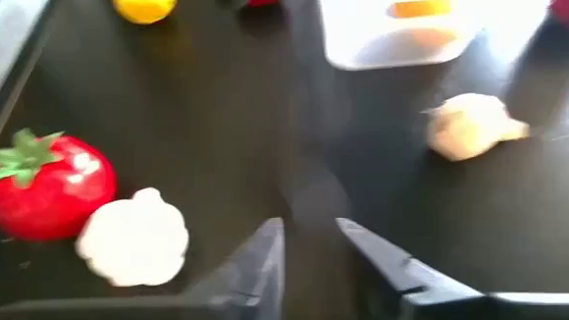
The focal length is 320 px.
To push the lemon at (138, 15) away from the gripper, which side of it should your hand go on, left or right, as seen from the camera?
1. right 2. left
1
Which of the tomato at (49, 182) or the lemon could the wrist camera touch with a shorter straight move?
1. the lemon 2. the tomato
2
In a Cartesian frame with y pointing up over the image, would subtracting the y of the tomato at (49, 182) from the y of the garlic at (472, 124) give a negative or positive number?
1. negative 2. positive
2
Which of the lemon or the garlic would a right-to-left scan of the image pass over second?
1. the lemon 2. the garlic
1
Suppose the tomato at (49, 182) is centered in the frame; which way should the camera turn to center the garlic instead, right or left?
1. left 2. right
2
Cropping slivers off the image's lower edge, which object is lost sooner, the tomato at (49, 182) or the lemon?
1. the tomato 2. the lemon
1
